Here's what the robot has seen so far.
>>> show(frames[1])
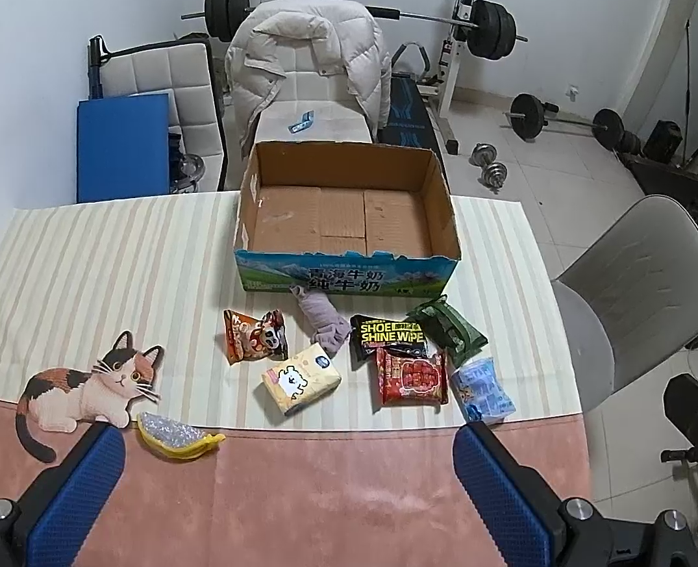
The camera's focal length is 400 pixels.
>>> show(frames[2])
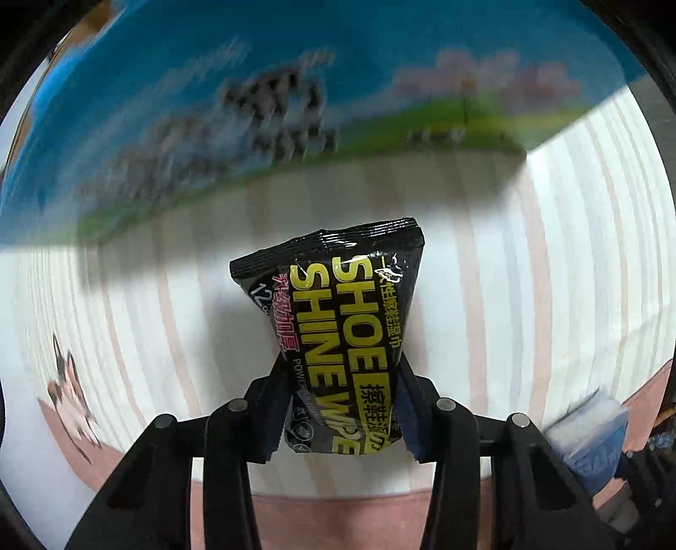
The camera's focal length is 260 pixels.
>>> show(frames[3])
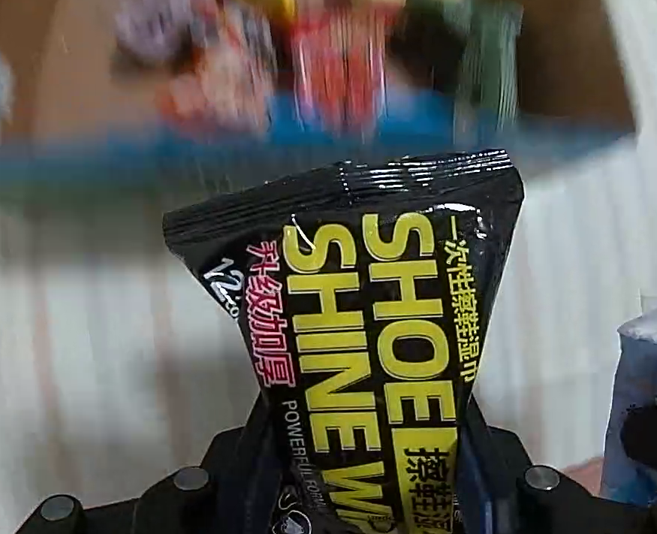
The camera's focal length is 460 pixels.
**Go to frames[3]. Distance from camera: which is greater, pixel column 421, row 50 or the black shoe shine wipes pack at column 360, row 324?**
Pixel column 421, row 50.

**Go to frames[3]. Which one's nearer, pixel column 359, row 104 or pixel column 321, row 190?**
Pixel column 321, row 190.

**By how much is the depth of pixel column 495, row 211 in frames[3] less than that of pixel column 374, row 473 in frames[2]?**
0.023 m.

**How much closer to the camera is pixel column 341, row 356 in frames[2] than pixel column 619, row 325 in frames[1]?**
0.856 m.

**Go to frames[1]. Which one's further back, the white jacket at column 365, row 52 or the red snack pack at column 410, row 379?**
The white jacket.

